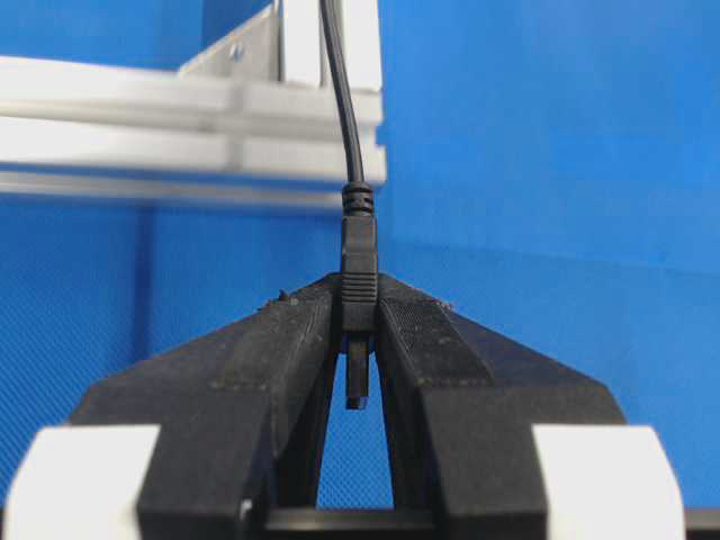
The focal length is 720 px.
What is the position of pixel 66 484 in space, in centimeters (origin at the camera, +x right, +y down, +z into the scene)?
(-2.5, 1.9, 6.3)

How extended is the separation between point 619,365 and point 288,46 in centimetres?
14.3

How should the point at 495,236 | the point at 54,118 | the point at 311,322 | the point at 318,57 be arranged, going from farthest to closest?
the point at 495,236 > the point at 318,57 > the point at 54,118 > the point at 311,322

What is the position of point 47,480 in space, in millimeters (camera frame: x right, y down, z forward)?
(-26, 19, 63)

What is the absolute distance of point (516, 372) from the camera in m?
0.081

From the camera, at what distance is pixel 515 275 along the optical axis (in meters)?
0.231

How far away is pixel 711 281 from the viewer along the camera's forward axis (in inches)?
9.81

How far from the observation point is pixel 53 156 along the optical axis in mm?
177

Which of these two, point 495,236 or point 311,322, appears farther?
point 495,236

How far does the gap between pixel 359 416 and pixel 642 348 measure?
0.325 ft

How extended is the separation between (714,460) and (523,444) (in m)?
0.194

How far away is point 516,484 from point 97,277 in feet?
0.527

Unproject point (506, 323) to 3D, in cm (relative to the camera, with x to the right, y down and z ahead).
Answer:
(5.0, 1.8, 22.5)

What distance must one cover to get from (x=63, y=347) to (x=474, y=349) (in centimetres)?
13.3

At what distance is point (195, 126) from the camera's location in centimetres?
19.3

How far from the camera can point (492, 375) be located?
0.264ft

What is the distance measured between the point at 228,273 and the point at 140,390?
0.441 ft

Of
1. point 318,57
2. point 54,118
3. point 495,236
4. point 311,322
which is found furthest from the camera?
point 495,236

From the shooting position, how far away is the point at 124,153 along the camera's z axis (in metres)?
0.181

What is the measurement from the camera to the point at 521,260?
0.767 feet

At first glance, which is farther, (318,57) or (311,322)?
(318,57)

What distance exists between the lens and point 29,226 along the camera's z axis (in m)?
0.199
